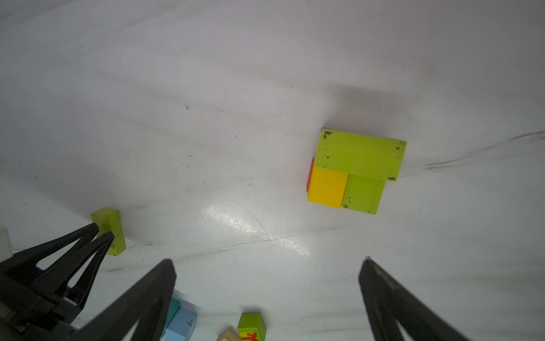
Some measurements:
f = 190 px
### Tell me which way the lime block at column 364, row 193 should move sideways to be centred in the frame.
left

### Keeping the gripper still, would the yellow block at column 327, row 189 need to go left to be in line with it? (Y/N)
Y

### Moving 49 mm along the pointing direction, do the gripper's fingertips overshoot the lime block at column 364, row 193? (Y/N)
N

